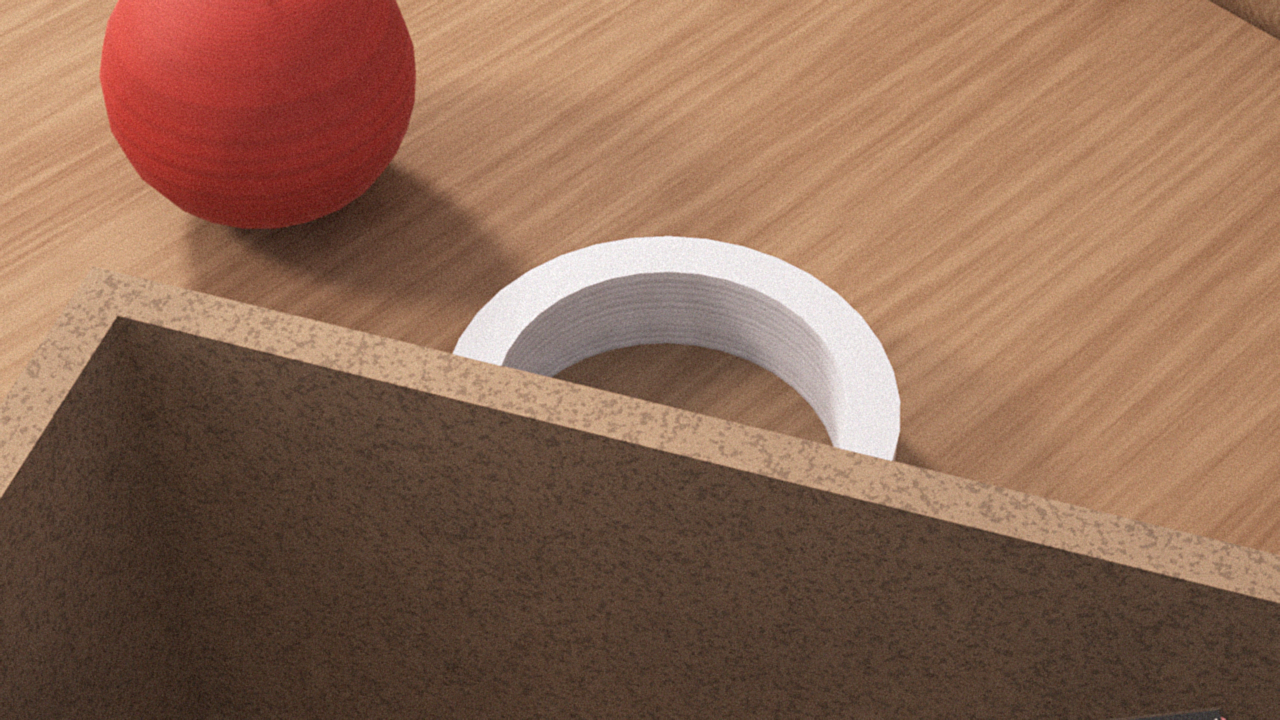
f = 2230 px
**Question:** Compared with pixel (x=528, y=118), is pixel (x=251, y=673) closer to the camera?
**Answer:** Yes

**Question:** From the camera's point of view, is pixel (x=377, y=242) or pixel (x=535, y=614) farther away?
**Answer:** Pixel (x=377, y=242)

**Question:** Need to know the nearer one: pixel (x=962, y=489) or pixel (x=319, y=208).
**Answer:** Pixel (x=962, y=489)

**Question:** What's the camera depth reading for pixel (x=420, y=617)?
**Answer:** 400 mm

